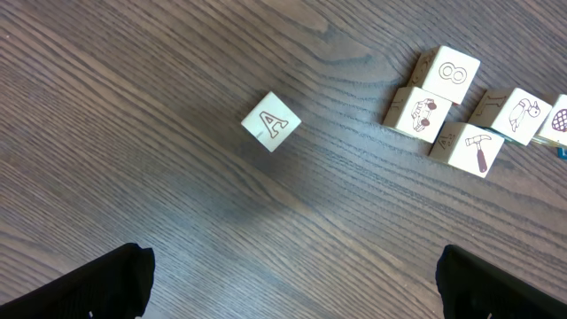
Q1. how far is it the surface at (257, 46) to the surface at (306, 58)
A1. Around 1.5 in, point to point.

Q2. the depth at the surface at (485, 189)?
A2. Roughly 9.2 in from the viewpoint.

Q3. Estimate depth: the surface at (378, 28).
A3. Depth: 8.3 in.

